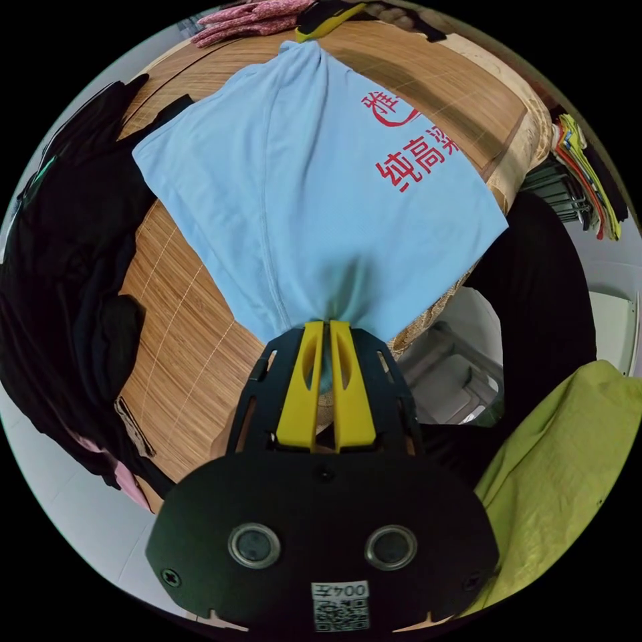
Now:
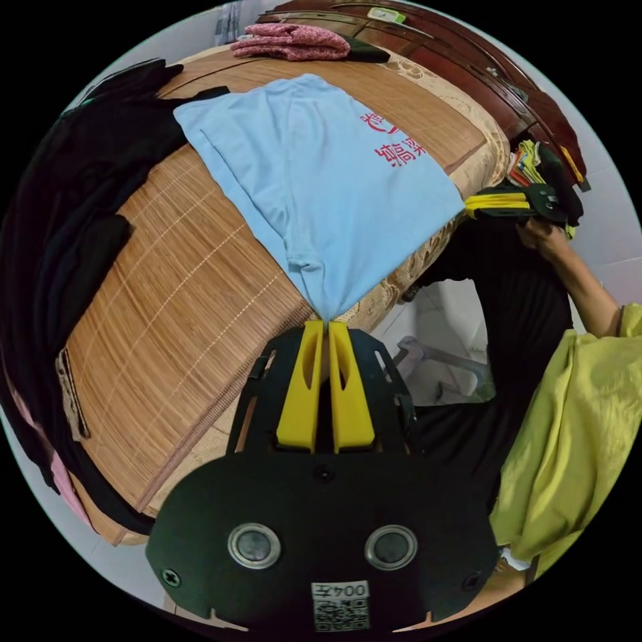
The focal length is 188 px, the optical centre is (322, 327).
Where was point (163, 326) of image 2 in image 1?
[200, 397]
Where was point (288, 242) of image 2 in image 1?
hidden
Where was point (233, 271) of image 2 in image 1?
[242, 359]
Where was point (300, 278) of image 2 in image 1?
hidden
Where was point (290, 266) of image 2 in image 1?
hidden
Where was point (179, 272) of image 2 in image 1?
[198, 357]
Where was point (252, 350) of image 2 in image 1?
hidden
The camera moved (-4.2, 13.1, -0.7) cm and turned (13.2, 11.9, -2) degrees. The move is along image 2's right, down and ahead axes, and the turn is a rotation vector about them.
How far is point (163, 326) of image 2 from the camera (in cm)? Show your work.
Match in image 1: (200, 397)
Lens distortion: too large to triangulate
Depth by eye: about 15.4 cm
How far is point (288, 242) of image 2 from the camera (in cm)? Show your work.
Match in image 1: hidden, so can't triangulate
Depth by eye: about 17.3 cm
